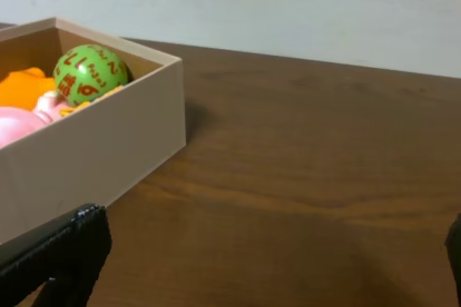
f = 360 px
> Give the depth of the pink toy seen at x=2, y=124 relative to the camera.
28 centimeters
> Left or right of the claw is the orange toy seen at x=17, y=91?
left
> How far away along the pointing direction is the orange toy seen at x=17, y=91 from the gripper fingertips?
24 centimeters
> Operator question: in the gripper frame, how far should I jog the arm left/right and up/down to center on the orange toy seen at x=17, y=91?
left by 25 centimeters and down by 6 centimeters
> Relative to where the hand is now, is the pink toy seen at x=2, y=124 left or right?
left
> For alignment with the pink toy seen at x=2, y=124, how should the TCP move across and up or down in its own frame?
left by 22 centimeters and down by 6 centimeters
